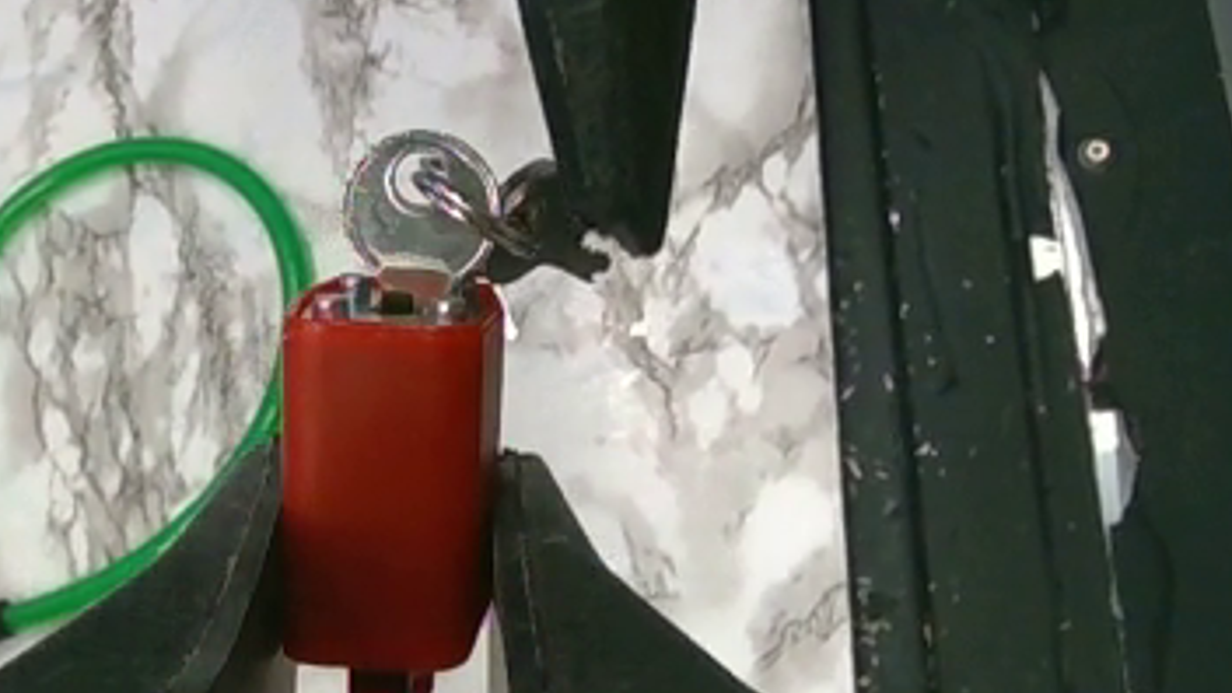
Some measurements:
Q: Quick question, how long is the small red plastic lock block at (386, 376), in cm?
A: 3.3 cm
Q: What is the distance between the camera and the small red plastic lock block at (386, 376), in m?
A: 0.114 m
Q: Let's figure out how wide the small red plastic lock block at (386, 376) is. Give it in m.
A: 0.017 m
